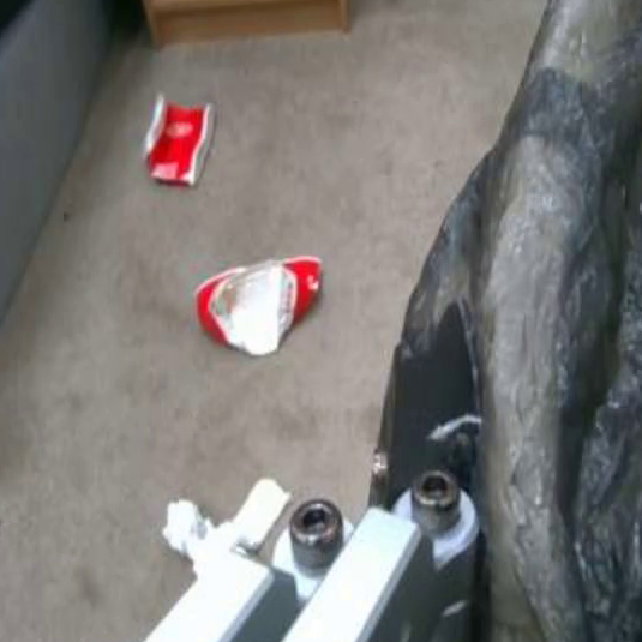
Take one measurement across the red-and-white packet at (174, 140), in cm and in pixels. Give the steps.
Actual span ≈ 10.3 cm
Endpoints: (145, 135), (208, 147)
Apparent span = √((208 − 145)² + (147 − 135)²) = 64 px
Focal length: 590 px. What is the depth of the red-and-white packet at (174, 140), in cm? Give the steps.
Depth = focal length × actual span / apparent span = 590 × 10.3 / 64 = 95.0 cm
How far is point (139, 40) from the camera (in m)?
1.20
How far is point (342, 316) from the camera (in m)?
0.74
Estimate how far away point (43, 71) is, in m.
0.89
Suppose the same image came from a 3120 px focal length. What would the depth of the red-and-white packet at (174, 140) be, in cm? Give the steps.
Depth = focal length × actual span / apparent span = 3120 × 10.3 / 64 = 502.1 cm
